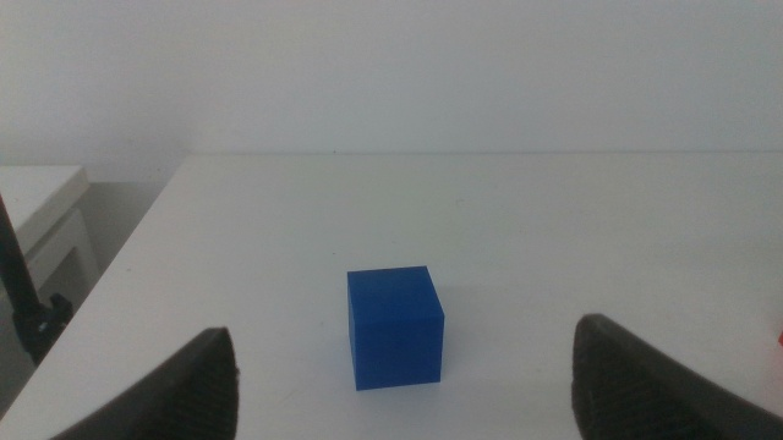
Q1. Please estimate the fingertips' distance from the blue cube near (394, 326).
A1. 7.5 inches

